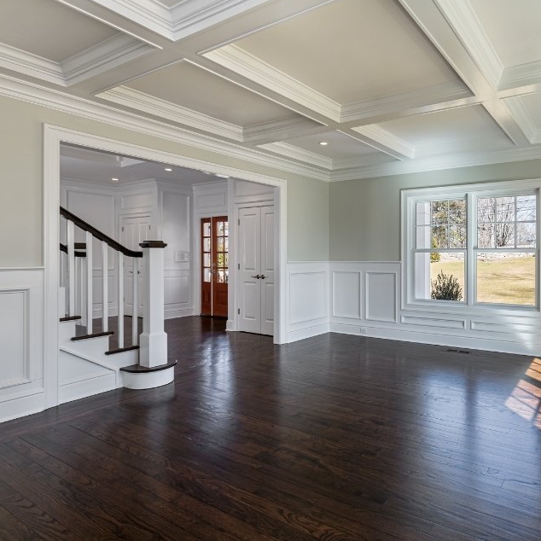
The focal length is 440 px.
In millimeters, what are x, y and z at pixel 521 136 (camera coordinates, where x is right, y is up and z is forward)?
(2872, 1536, 5065)

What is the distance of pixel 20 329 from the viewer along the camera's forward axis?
352 cm

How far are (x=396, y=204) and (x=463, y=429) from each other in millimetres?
4092

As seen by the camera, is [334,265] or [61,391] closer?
[61,391]

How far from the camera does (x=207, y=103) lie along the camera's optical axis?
4257 mm

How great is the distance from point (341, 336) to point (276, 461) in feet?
14.3

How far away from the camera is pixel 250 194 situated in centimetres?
731

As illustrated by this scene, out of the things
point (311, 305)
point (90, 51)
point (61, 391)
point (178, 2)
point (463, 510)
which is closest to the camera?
point (463, 510)

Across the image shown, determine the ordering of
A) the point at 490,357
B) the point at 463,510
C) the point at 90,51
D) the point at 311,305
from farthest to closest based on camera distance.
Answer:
1. the point at 311,305
2. the point at 490,357
3. the point at 90,51
4. the point at 463,510

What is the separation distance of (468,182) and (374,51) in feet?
11.4

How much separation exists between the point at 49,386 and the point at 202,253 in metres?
5.96

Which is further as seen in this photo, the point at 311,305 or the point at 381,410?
the point at 311,305

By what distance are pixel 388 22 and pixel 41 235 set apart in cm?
305

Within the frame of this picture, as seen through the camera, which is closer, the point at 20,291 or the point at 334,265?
the point at 20,291

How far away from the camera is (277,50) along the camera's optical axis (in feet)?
10.6

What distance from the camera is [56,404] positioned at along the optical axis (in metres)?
3.77

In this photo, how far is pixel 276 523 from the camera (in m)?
2.14

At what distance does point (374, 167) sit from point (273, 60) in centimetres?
376

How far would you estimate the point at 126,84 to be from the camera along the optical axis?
3778mm

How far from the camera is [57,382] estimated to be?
12.4ft

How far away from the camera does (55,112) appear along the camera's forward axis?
3.73 meters

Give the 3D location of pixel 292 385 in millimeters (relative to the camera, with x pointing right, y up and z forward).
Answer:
(216, -1141, 4409)

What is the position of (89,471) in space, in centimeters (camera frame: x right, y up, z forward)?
(-109, -120, 266)
